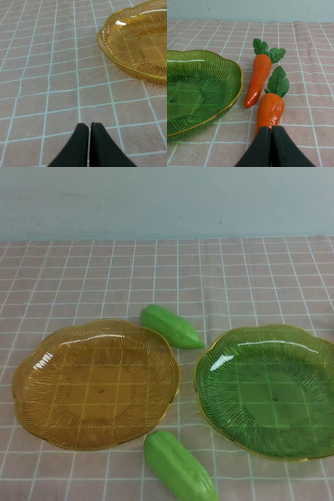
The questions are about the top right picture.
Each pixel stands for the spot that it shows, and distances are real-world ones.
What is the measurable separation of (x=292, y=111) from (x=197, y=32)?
0.427 meters

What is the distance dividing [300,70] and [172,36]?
0.376m

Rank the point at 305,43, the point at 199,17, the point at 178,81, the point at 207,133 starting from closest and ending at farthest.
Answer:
the point at 207,133 → the point at 178,81 → the point at 305,43 → the point at 199,17

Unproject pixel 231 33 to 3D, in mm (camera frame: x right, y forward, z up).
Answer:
(-57, 640, 151)

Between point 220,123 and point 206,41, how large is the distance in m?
0.320

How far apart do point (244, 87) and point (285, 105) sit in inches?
3.60

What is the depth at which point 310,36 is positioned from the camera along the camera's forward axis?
61.7 centimetres

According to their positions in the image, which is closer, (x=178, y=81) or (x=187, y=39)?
(x=178, y=81)

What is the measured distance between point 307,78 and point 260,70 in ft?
0.341

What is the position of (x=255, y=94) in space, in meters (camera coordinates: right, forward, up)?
(0.009, 0.363, -0.019)

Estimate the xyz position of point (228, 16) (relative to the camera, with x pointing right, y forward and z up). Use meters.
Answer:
(-0.075, 0.735, 0.230)

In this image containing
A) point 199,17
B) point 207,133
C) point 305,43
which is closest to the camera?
point 207,133

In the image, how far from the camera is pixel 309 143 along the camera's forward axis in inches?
11.42

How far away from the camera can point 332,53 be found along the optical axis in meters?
0.525

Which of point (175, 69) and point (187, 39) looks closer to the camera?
point (175, 69)

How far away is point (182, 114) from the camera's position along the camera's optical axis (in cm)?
34.6

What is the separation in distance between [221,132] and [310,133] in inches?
5.22

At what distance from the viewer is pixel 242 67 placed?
0.469m

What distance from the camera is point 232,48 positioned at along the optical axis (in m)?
0.551

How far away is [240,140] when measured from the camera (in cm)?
29.6

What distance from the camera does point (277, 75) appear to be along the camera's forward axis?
356 mm

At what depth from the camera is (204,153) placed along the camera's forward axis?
0.926 ft

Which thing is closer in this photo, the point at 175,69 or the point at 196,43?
the point at 175,69
